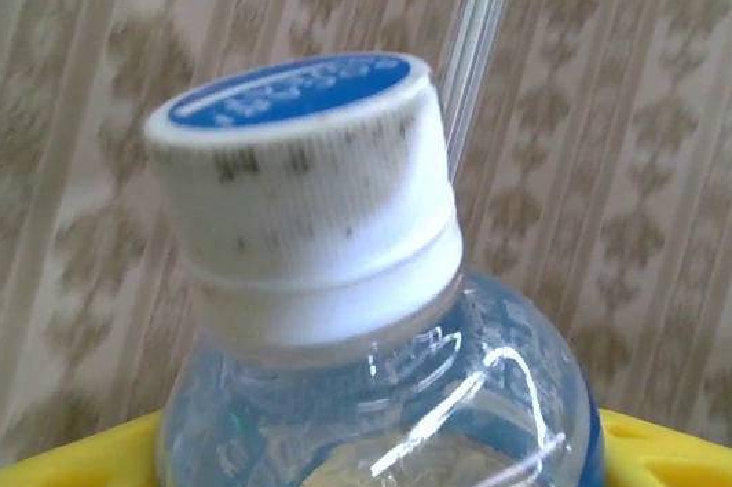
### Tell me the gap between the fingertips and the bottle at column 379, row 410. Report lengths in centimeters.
About 2.5 cm from the bottle at column 379, row 410.

